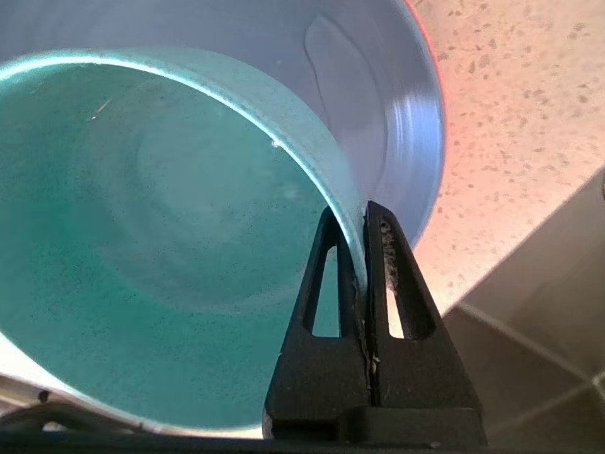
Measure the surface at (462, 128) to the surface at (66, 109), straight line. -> 18.5 cm
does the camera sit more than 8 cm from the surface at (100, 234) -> yes
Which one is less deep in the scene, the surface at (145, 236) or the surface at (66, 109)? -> the surface at (66, 109)
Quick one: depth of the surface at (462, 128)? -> 21.8 cm
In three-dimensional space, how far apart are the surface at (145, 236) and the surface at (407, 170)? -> 13.3 cm
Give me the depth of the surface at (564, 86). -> 20.8 cm
